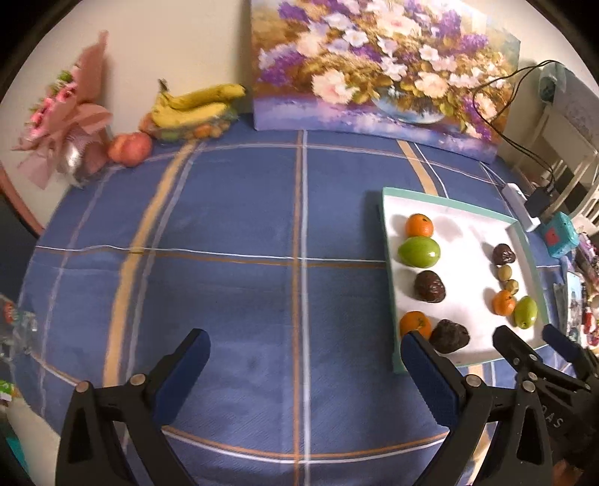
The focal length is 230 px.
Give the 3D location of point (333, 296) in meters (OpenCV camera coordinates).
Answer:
(0.032, 0.036, 0.241)

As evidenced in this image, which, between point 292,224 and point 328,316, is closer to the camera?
point 328,316

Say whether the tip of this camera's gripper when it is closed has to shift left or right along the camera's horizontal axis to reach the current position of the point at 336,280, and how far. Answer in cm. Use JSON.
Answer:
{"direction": "right", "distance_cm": 3.7}

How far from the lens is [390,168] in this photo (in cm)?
34.1

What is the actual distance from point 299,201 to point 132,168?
1.234 feet

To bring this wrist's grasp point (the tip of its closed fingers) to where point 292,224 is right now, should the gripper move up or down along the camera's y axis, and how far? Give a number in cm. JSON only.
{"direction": "up", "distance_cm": 8.2}

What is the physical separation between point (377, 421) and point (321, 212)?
0.832 feet

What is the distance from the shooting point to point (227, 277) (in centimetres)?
24.7

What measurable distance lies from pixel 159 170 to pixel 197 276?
0.25 metres

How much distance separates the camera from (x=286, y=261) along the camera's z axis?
25.9cm

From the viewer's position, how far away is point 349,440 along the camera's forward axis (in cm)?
16.7

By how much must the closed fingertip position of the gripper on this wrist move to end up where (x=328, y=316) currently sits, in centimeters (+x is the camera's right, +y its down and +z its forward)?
(2.7, 2.0, 10.0)

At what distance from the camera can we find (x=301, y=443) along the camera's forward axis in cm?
16.6

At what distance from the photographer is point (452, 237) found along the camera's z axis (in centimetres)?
28.2

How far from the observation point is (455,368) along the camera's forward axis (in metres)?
0.07

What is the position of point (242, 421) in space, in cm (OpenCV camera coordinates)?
(-5.8, 15.1, 17.4)

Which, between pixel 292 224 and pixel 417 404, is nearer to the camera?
pixel 417 404

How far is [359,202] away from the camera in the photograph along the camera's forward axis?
0.30 metres

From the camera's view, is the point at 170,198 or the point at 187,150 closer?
the point at 170,198

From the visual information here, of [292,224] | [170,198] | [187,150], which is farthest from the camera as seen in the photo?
[187,150]

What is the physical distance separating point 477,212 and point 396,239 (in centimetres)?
17.0

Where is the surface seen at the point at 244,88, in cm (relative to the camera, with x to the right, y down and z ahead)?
(-11.0, -32.9, 33.3)

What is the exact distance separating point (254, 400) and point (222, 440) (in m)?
0.06

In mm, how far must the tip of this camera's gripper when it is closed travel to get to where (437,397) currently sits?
85

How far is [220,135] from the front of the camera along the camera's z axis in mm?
381

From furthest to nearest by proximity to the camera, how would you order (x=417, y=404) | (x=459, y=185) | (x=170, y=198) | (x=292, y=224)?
1. (x=459, y=185)
2. (x=170, y=198)
3. (x=292, y=224)
4. (x=417, y=404)

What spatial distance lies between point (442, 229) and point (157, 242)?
40.0cm
